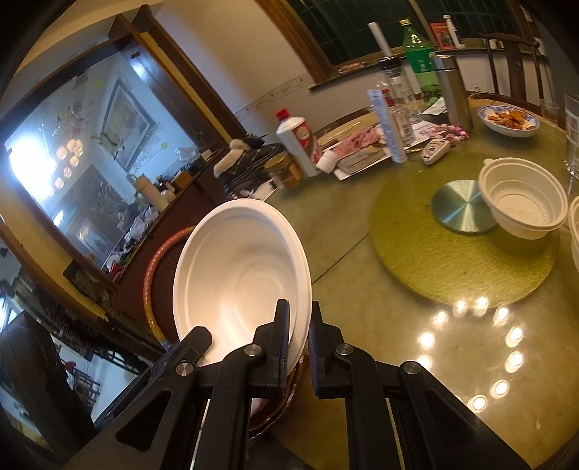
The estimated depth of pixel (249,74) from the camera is 1382 millimetres.
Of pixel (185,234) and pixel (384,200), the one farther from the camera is pixel (185,234).
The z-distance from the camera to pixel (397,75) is 408 millimetres.
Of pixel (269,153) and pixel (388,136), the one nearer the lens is pixel (388,136).
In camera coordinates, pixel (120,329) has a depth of 871 millimetres.
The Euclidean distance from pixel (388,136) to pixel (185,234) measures 1147 millimetres.
